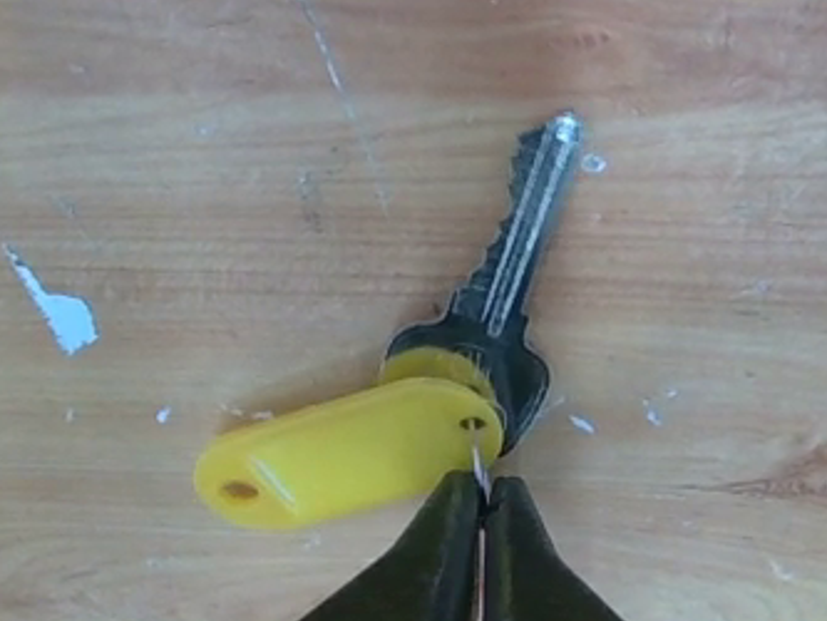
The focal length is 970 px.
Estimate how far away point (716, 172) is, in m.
0.131
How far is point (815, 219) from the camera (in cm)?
13.4
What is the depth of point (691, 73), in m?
0.126
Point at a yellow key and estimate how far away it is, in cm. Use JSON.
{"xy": [371, 448], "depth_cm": 14.1}
